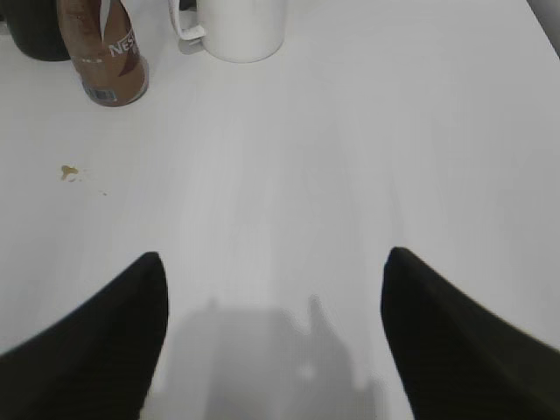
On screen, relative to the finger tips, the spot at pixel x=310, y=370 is lower.
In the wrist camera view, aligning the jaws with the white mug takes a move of 28 mm left and 46 mm up.
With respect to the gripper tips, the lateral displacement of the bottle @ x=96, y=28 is 130 mm left.
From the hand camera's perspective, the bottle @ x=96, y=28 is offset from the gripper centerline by 52 mm up.
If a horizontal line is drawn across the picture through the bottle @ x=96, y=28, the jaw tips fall below it.
